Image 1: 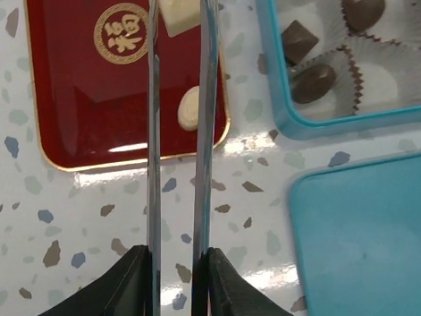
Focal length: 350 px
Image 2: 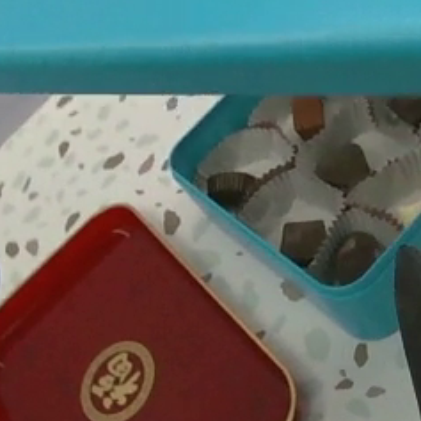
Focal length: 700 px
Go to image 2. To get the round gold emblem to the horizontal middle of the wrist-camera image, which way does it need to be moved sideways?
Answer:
right
